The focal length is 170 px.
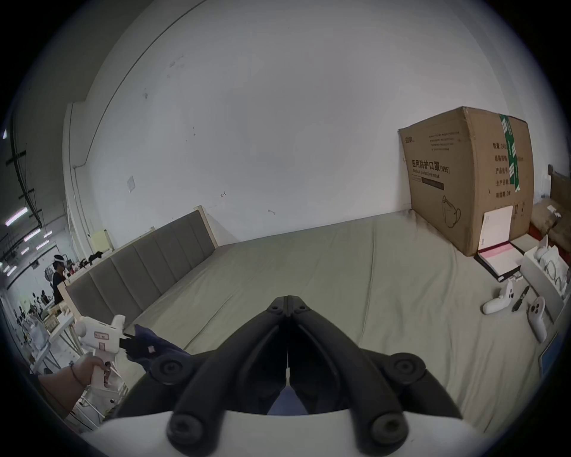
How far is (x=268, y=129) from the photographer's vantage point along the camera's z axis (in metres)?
0.945

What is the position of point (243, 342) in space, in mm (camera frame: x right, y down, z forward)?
(-18, 50, 61)

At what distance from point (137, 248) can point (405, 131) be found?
5.337 feet

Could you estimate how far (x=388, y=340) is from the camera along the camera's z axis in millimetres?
271

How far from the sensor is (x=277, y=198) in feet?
3.619

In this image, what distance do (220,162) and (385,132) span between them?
1.110 meters

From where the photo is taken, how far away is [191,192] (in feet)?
4.140

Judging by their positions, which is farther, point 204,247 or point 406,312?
point 204,247

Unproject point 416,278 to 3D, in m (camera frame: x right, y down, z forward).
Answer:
(0.396, 0.152, 0.396)

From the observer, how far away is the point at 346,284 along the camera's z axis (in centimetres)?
50.0

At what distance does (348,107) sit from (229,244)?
129.9 centimetres

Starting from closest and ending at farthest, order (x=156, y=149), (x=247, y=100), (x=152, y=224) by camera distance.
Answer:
(x=247, y=100), (x=156, y=149), (x=152, y=224)

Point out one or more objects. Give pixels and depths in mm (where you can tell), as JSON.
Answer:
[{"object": "creased olive-green sheet", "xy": [355, 277], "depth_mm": 514}, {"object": "large cardboard box", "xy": [463, 179]}, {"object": "person", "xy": [57, 277]}]

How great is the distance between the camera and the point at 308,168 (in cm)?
98.1

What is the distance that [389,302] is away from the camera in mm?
369

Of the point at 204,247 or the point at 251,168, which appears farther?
the point at 204,247

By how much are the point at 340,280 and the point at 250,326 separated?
0.515 metres

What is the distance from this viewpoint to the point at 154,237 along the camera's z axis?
830 mm
